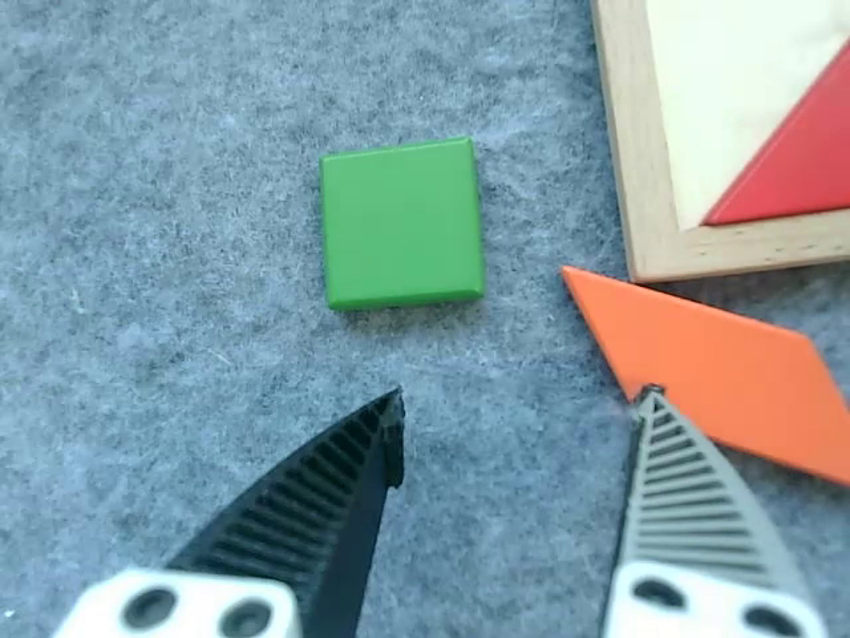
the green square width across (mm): 34
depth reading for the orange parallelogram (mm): 117
